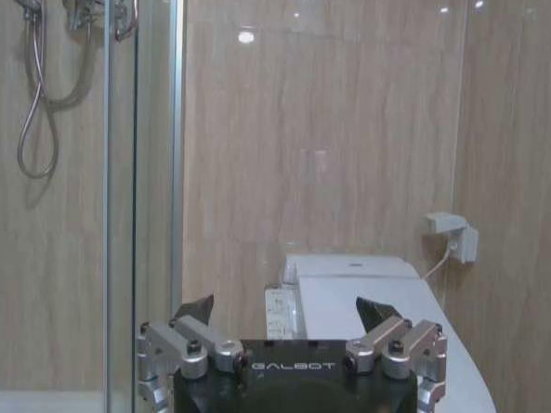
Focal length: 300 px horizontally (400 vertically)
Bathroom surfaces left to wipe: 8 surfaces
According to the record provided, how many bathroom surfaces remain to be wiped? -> 8 surfaces
Which of the toilet lid at (376, 289) and pixel (20, 213) is the camera farther from? Answer in a sentence. -> It's pixel (20, 213).
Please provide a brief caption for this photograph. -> Robot gripper facing a bathroom toilet
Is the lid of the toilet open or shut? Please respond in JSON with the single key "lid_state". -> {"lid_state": "shut"}
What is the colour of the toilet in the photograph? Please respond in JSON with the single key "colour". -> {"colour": "white"}
distance from camera to pixel (72, 49)? Tell me briefly. -> Looks like 1.050 m.
